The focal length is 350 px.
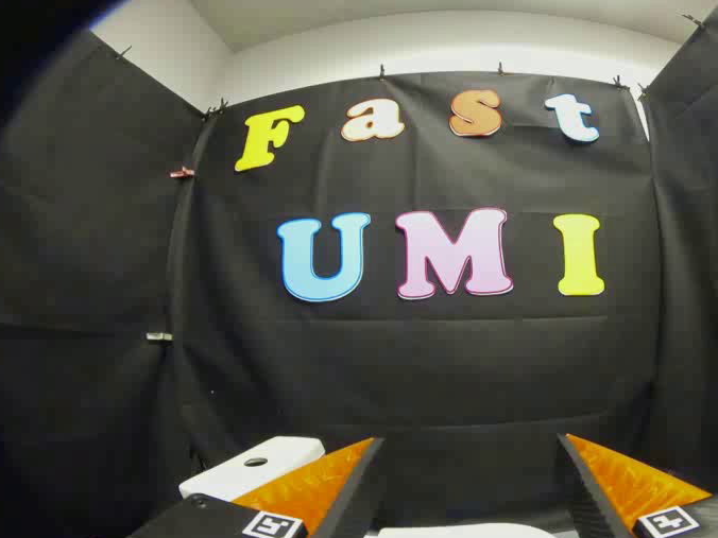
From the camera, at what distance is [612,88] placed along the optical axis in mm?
1126

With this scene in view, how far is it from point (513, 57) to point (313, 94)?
977 millimetres

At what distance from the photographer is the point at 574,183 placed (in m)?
1.019

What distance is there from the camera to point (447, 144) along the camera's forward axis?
1.174 m

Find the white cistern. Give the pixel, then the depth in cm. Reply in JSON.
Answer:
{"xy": [250, 467], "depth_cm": 49.7}

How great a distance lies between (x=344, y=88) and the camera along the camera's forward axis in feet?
4.599

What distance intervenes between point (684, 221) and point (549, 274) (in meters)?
0.551

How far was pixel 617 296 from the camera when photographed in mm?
863

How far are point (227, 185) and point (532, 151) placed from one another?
1.177 m

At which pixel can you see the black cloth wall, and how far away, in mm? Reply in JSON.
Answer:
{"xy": [441, 372], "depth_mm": 920}

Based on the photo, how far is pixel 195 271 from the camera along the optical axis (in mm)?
1208

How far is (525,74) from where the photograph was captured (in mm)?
1247

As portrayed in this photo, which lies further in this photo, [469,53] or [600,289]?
[469,53]

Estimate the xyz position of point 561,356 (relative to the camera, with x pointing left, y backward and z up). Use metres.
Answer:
(-0.577, -0.855, -0.290)

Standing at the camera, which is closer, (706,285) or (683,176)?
(706,285)

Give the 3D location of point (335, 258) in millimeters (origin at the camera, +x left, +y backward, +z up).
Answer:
(76, -1088, 38)

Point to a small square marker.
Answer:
[271, 526]

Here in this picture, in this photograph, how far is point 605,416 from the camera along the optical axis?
0.778m

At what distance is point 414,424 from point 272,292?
0.637 m

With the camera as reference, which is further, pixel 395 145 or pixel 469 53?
pixel 469 53
